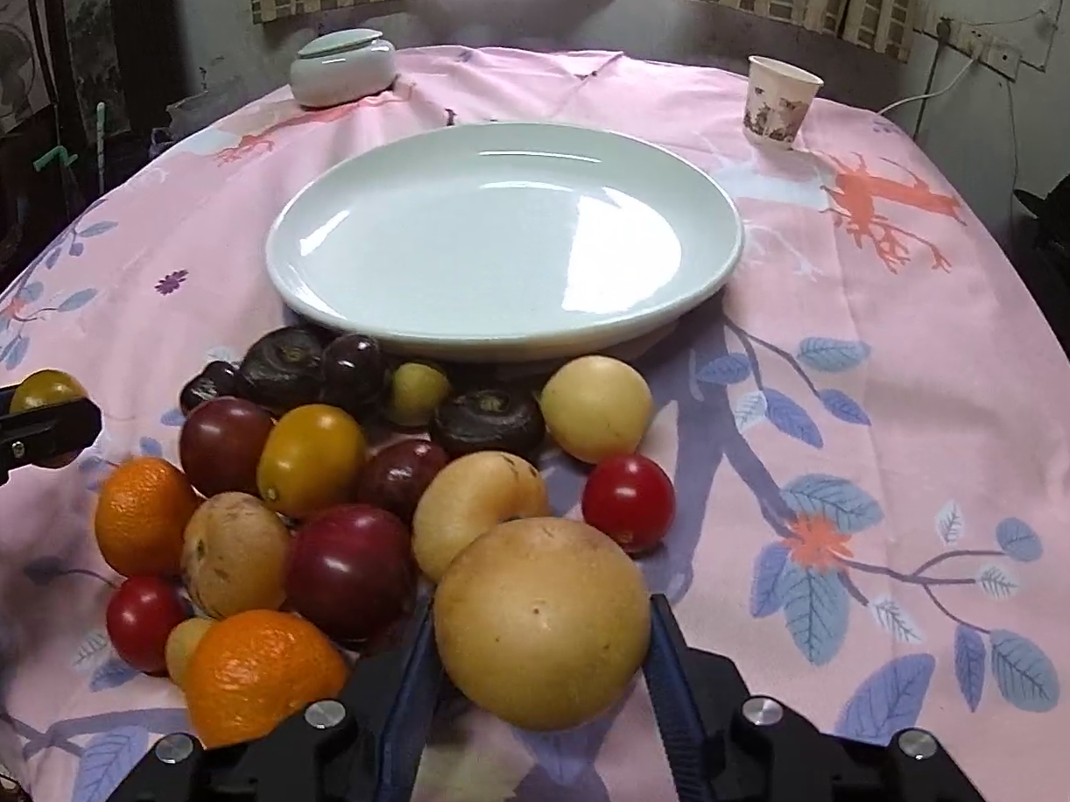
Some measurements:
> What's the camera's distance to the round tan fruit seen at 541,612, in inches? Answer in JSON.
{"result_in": 3.8}
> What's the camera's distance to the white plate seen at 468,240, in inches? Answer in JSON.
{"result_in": 10.9}
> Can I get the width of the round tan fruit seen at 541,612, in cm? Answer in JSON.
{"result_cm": 4.3}
